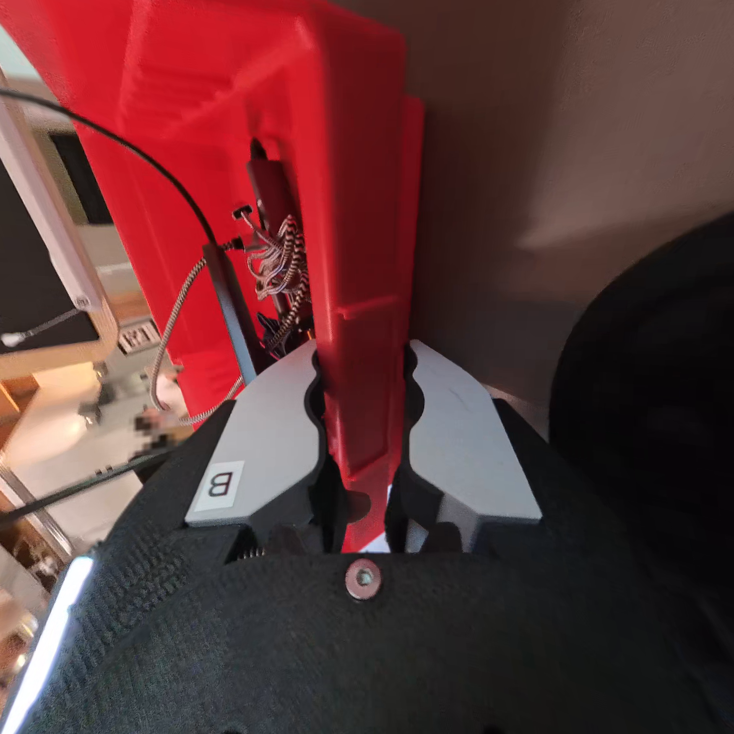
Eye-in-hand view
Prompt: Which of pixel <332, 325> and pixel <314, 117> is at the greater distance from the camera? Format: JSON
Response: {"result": "pixel <332, 325>"}

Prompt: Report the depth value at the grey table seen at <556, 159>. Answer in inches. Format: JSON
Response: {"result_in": 3.0}

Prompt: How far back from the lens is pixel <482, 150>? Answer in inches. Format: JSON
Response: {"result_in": 3.6}

